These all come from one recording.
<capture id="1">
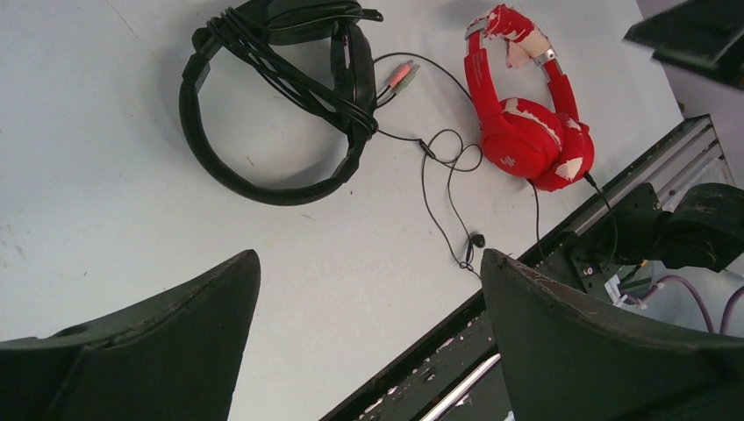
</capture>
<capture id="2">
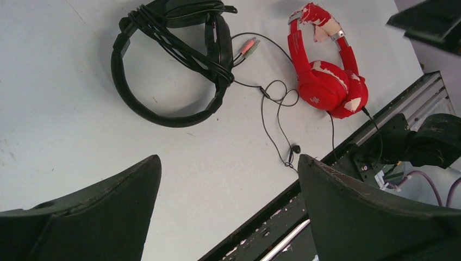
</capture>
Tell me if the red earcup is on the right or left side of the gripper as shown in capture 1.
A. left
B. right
B.
